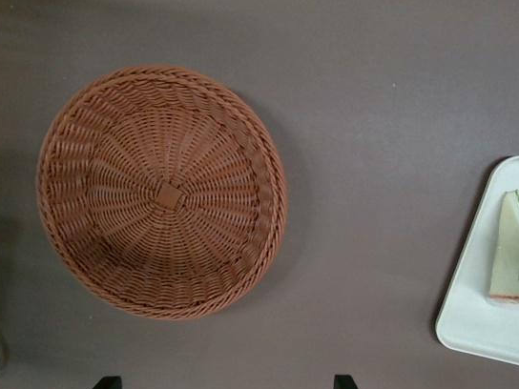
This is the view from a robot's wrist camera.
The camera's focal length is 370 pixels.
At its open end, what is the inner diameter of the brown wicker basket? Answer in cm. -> 27.2 centimeters.
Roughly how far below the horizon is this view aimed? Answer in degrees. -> 82°.
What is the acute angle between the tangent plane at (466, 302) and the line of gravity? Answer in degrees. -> 88°.
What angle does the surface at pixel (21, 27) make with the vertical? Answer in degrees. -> 90°.
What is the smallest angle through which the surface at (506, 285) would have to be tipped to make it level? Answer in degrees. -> 87°.
